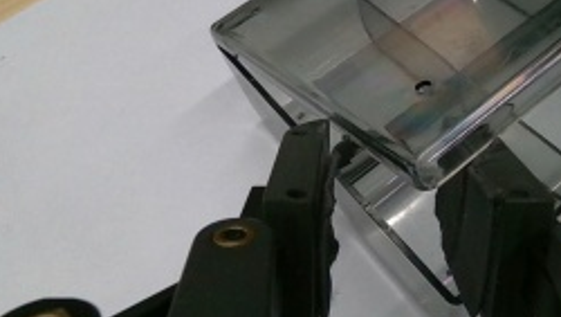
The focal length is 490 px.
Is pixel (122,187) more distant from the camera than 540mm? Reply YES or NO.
NO.
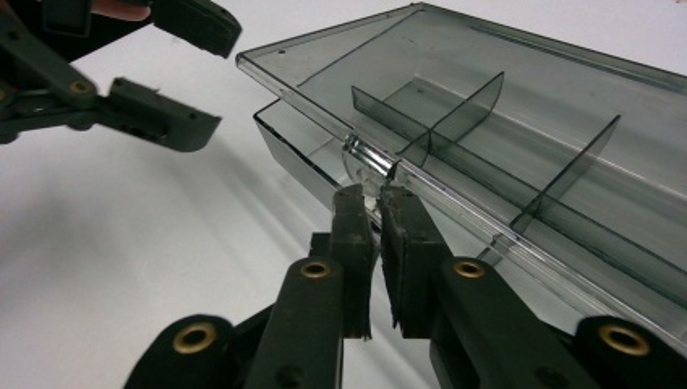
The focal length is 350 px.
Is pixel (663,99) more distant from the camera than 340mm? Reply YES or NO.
NO.
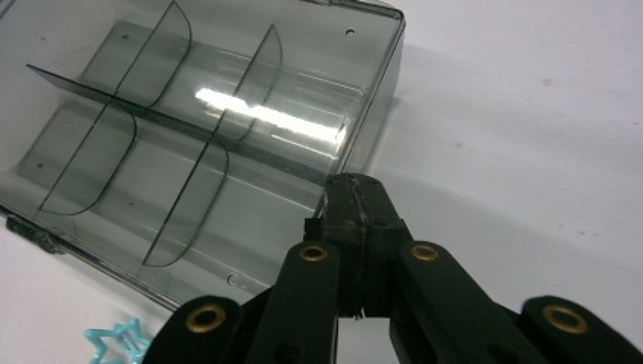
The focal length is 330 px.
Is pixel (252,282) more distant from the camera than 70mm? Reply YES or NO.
YES.
